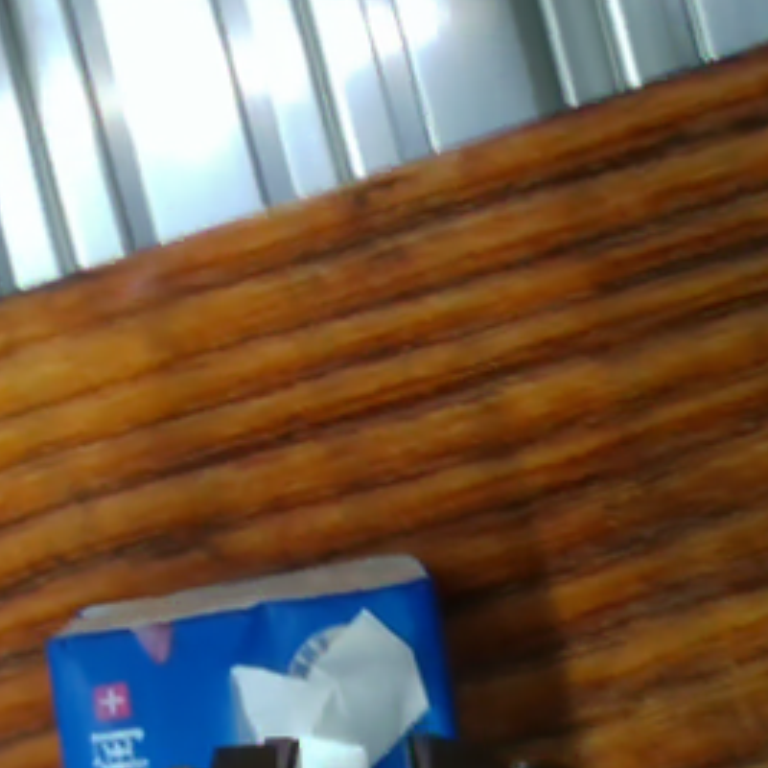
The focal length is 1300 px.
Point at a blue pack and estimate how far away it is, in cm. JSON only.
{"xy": [153, 697], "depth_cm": 30.3}
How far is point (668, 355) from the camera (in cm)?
35.5
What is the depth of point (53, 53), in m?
0.358
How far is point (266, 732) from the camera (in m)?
0.303
